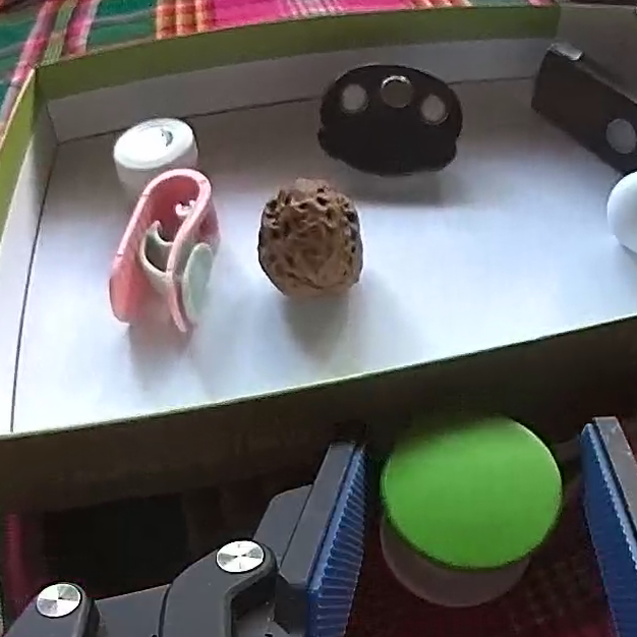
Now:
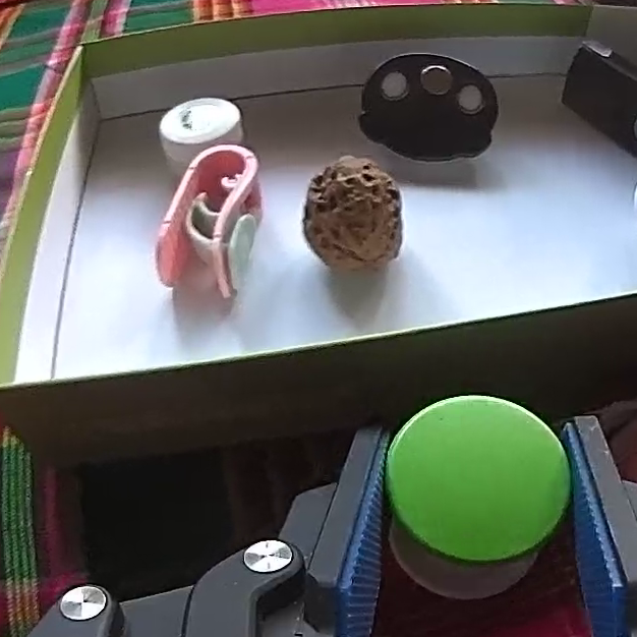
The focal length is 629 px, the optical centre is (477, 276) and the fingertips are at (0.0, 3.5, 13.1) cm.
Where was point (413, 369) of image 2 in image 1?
[377, 409]
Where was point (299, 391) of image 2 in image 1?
[258, 434]
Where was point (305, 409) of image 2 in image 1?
[265, 453]
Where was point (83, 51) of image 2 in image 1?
[37, 73]
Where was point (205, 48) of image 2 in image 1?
[161, 65]
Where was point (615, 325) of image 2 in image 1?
[593, 349]
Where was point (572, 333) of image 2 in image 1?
[547, 362]
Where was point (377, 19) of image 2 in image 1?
[340, 28]
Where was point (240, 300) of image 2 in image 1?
[197, 333]
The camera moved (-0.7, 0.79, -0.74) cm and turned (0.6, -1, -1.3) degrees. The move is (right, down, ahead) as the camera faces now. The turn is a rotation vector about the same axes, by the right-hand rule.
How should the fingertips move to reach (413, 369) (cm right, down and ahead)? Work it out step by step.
Same point in image 1: (377, 409)
Lens distortion: small
Corrected for the turn = (377, 409) rotated by (-0.6, 1, 1.3) degrees = (385, 413)
Disparity in y = 413 - 369 = 44 px
Pixels from centre = 413 - 276 = 137 px
Depth = (focal length * move down - pixels from centre * move ahead) / disparity = (629 * 0.79 - 137 * (-0.74)) / 44 = (496.91 - (-101.38)) / 44 = 598.29 / 44 = 13.6 cm
Right of the camera = (x - centre x) * depth / focal length = (413 - 477) * 13.6 / 629 = -1.4 cm
Down from the camera = (y - centre y) * depth / focal length = (369 - 276) * 13.6 / 629 = 2.0 cm
From the fingertips = (right, down, depth) - fingertips = (-1.4, 2.0, 13.6) - (0.0, 3.5, 13.1) = (-1.4, -1.5, 0.5) cm
Between the fingers? maybe
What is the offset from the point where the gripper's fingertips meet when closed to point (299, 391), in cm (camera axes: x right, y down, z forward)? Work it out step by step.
Same point in image 1: (258, 434)
Lens distortion: too large to triangulate
Depth by eye ~ 12.4 cm
Right of the camera ~ -3.6 cm
Down from the camera ~ 2.4 cm
From the fingertips = (right, down, depth) - fingertips = (-3.6, 2.4, 12.4) - (0.0, 3.5, 13.1) = (-3.6, -1.1, -0.7) cm
Between the fingers? maybe
